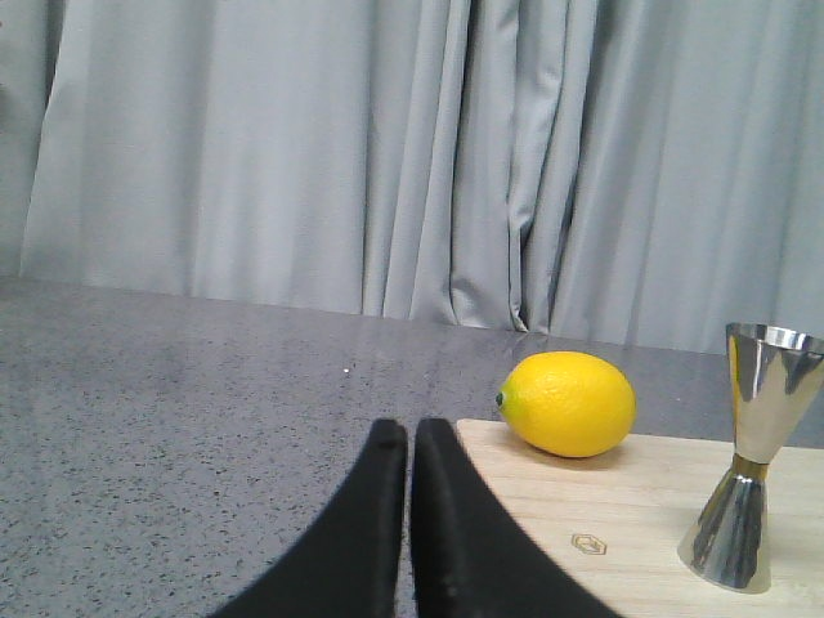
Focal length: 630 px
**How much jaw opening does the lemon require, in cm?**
about 8.6 cm

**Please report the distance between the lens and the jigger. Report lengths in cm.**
about 29.4 cm

